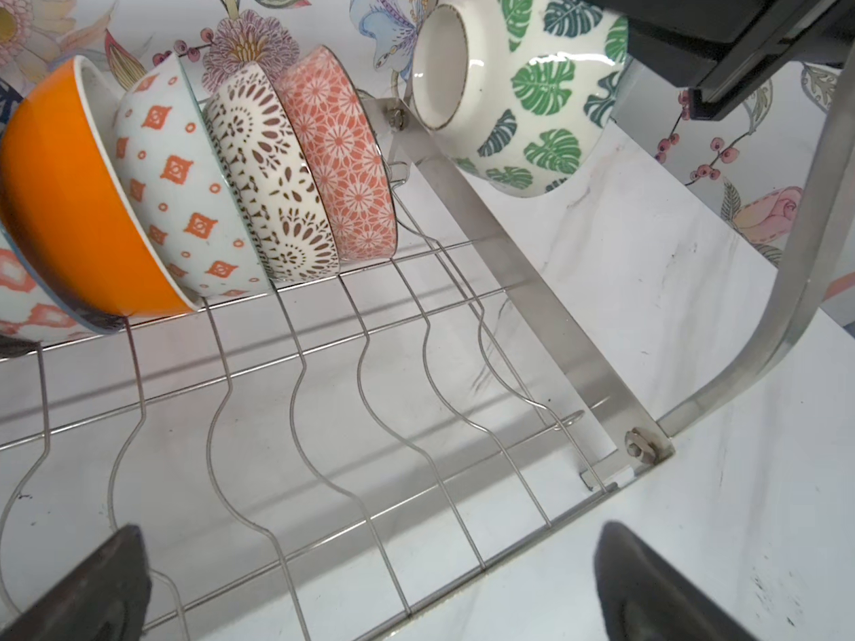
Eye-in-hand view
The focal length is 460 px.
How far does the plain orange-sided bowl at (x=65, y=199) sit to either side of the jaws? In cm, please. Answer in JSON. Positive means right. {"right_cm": -11.2}
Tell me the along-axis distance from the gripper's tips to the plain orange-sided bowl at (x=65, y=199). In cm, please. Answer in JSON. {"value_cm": 10.0}
